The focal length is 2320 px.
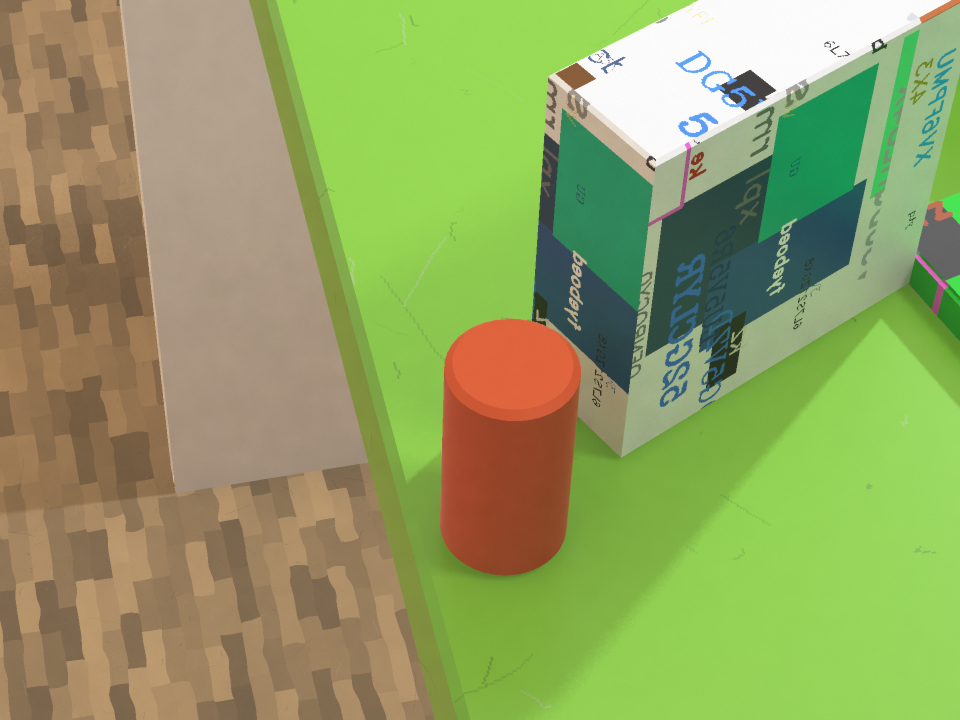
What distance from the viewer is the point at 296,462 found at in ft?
4.394

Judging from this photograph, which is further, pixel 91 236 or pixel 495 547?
pixel 91 236

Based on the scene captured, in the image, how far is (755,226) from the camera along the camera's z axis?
1.423 ft

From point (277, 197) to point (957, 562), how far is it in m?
0.771

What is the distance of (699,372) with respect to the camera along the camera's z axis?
45.6 cm

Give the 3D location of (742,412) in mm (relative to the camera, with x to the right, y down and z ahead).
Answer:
(53, 11, 467)

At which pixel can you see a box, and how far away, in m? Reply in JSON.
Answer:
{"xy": [734, 192], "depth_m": 0.421}

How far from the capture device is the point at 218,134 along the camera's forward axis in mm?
1139

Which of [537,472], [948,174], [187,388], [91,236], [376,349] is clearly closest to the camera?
[537,472]

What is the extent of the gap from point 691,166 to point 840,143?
4.3cm

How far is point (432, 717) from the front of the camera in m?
1.239

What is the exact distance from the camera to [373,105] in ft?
1.721

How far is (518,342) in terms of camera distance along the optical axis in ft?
1.355

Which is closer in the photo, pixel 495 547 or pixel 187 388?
pixel 495 547

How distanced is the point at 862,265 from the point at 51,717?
2.772 feet

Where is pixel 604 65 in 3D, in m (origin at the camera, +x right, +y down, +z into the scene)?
(0.022, -0.053, 0.414)

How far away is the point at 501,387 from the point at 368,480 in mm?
944

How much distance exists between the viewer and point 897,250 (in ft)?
1.568
